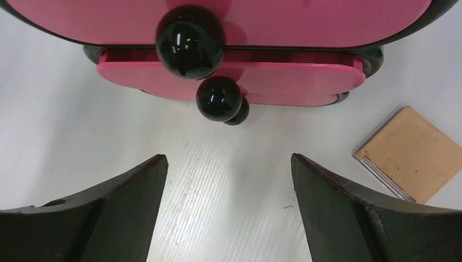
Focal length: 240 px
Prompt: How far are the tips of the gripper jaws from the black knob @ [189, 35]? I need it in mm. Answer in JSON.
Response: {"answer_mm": 81}

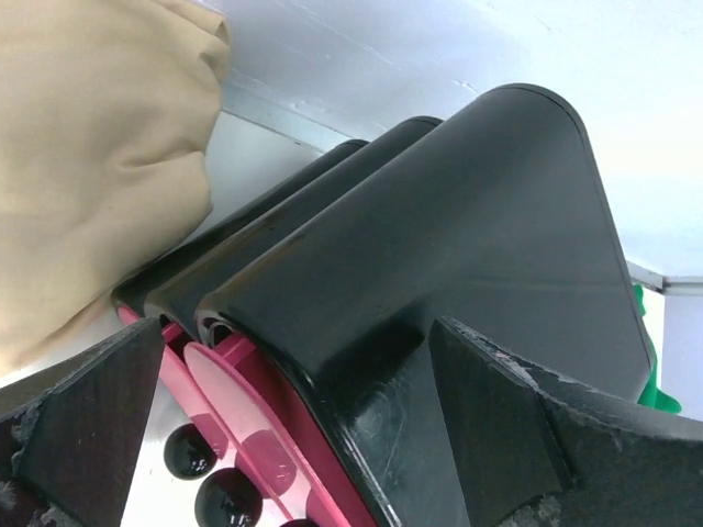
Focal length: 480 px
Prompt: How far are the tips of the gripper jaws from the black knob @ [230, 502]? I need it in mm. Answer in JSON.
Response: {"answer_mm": 104}

